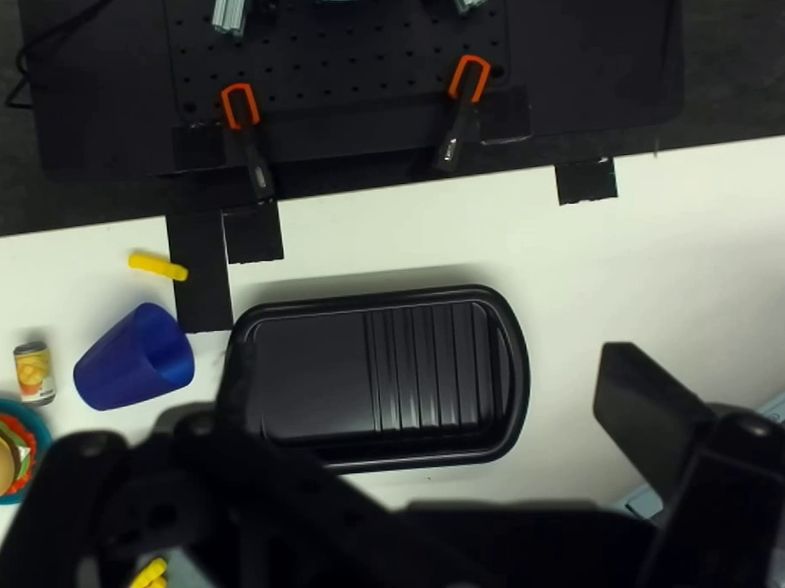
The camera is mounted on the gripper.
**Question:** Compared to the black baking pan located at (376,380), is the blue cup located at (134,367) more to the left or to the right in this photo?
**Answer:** Left

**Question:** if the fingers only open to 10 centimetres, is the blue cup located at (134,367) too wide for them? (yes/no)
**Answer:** No

